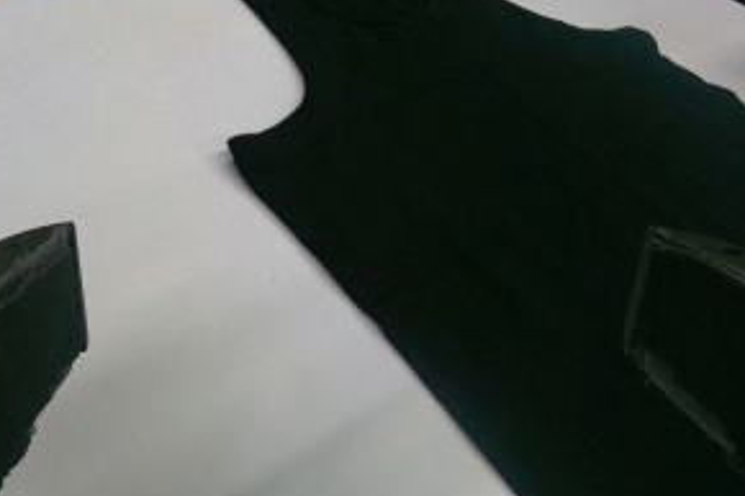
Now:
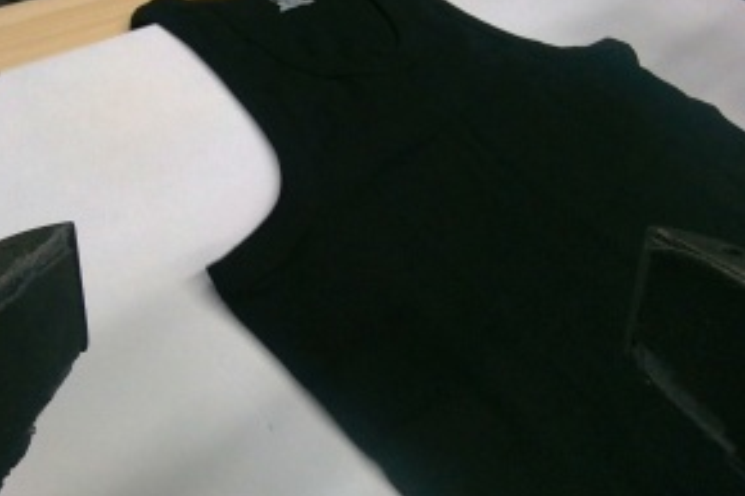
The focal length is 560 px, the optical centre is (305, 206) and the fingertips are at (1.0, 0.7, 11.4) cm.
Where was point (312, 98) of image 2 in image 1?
[340, 36]
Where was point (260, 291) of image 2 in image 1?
[277, 169]
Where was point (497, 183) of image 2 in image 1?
[511, 121]
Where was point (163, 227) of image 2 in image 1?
[190, 113]
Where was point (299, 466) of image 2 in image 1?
[297, 312]
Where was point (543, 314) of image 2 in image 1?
[549, 227]
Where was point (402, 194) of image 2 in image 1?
[418, 116]
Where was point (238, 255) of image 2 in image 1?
[259, 140]
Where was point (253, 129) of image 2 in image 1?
[282, 53]
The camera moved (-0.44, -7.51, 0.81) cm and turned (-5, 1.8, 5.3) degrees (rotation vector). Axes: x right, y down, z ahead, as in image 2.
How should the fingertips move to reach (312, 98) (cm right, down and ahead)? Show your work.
Match in image 1: (340, 36)
Lens distortion: small
Without the rotation = (340, 36) rotated by (5, -1.8, -5.3) degrees = (305, -20)
Parallax in y = -20 - 98 = -118 px
Pixels from centre = -20 - 206 = -226 px
Depth = (focal length × move down - pixels from centre × move ahead) / parallax = (560 × (-7.51) - (-226) × 0.81) / (-118) = (-4205.6 - (-183.06)) / (-118) = -4022.54 / (-118) = 34.1 cm
Right of the camera = (x - centre x) × depth / focal length = (312 - 305) × 34.1 / 560 = 0.4 cm
Down from the camera = (y - centre y) × depth / focal length = (98 - 206) × 34.1 / 560 = -6.6 cm
From the fingertips = (right, down, depth) - fingertips = (0.4, -6.6, 34.1) - (1.0, 0.7, 11.4) = (-0.6, -7.3, 22.7) cm
Between the fingers? no
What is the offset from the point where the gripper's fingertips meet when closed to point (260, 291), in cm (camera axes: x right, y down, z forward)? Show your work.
Match in image 1: (277, 169)
Lens distortion: small
Without the rotation = (277, 169) rotated by (5, -1.8, -5.3) degrees = (253, 123)
Parallax in y = 123 - 291 = -168 px
Pixels from centre = 123 - 206 = -83 px
Depth = (focal length × move down - pixels from centre × move ahead) / parallax = (560 × (-7.51) - (-83) × 0.81) / (-168) = (-4205.6 - (-67.23)) / (-168) = -4138.37 / (-168) = 24.6 cm
Right of the camera = (x - centre x) × depth / focal length = (260 - 305) × 24.6 / 560 = -2.0 cm
Down from the camera = (y - centre y) × depth / focal length = (291 - 206) × 24.6 / 560 = 3.7 cm
From the fingertips = (right, down, depth) - fingertips = (-2.0, 3.7, 24.6) - (1.0, 0.7, 11.4) = (-3.0, 3.0, 13.2) cm
Between the fingers? no
